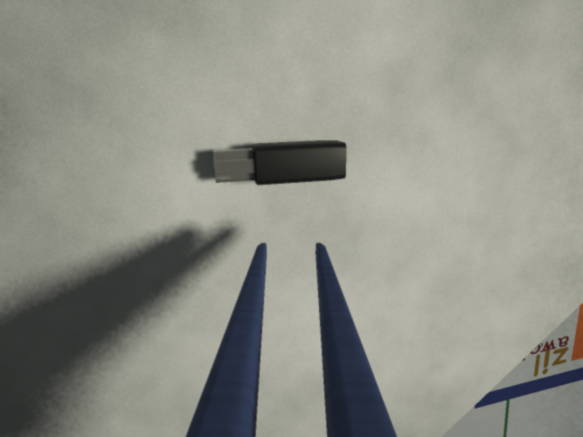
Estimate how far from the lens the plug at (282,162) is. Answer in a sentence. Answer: The depth of the plug at (282,162) is 5.1in.
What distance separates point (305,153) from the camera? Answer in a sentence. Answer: The photo places point (305,153) at a depth of 5.1in.
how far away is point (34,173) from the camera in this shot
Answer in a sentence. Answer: The depth of point (34,173) is 5.1in.
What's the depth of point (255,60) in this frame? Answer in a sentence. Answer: Relative to the camera, point (255,60) sits at a depth of 5.1in.
